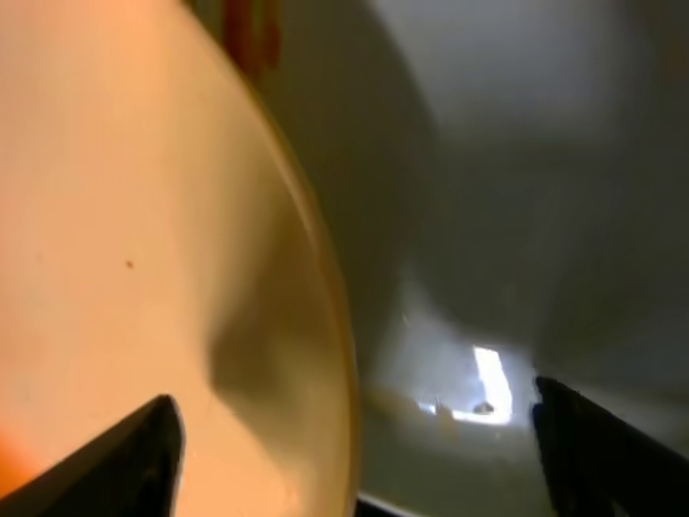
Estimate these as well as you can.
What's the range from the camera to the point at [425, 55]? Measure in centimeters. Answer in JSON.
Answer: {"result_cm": 9.2}
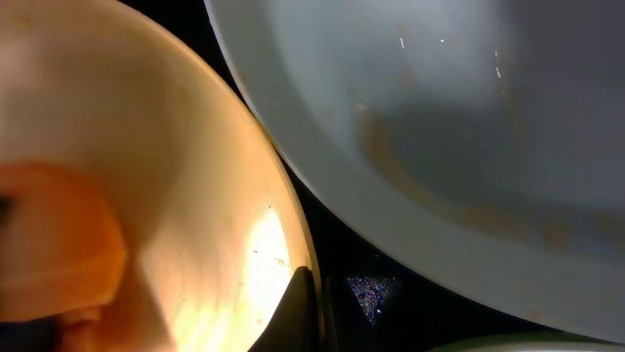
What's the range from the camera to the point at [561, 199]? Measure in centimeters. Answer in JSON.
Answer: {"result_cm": 8.4}
